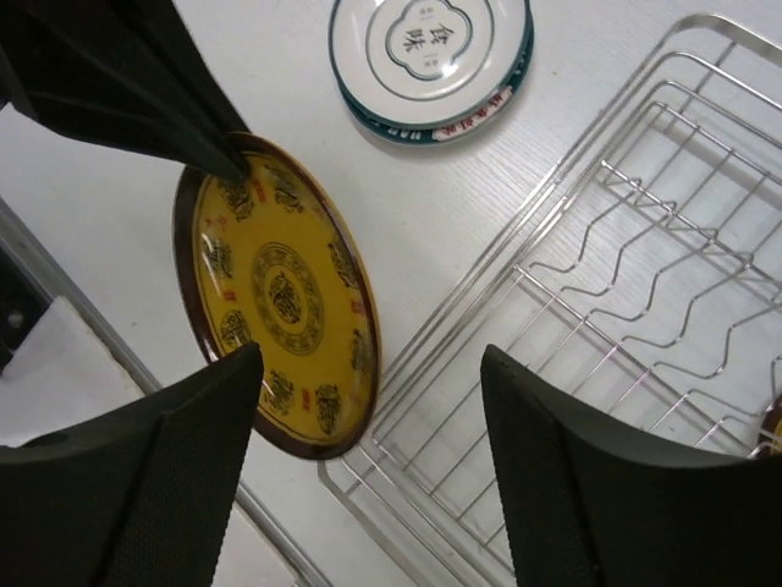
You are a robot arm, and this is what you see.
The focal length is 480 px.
From the middle of the image, which direction, right or left, should a sideways sweep go so that it meets the gold plate at x=270, y=269 on its way to the border? left
If the dish rack at x=631, y=280 swapped spots with whatever lies at the centre of the frame, would the centre item head left or right? right
